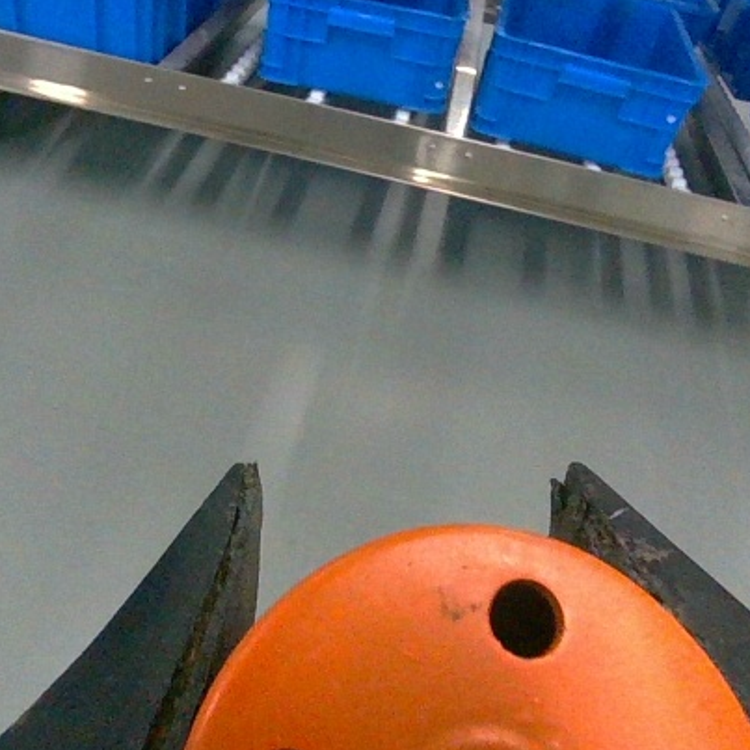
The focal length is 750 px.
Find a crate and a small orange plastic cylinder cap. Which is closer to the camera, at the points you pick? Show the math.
Crate: at (594, 77), depth ≈ 114.0 cm
Small orange plastic cylinder cap: at (455, 639), depth ≈ 6.3 cm
Compare the depths: 6.3 < 114.0
Closer: small orange plastic cylinder cap
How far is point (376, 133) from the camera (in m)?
1.19
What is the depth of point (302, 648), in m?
0.07
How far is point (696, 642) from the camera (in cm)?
6.4
